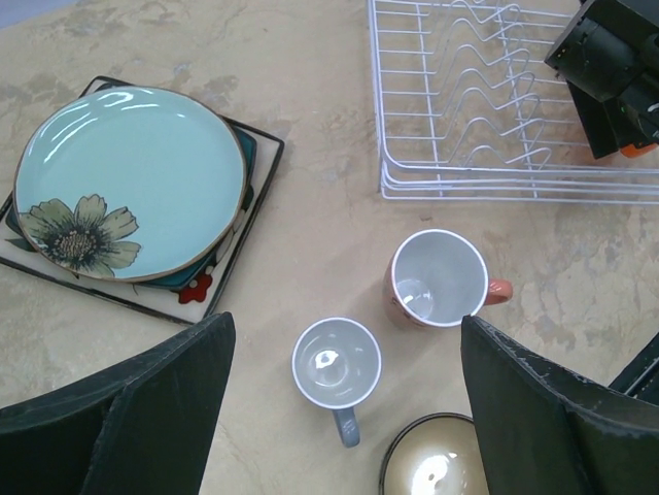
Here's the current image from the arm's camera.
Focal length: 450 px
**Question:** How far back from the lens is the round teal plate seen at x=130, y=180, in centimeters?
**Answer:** ~42 centimeters

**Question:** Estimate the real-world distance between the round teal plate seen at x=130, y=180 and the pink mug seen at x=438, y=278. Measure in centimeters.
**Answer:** ~31 centimeters

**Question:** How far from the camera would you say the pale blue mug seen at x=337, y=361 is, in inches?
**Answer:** ~15 inches

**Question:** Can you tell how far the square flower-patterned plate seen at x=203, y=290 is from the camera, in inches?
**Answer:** ~16 inches

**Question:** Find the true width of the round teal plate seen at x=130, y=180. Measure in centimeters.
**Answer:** ~20 centimeters

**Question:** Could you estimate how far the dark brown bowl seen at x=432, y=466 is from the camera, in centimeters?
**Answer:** ~40 centimeters

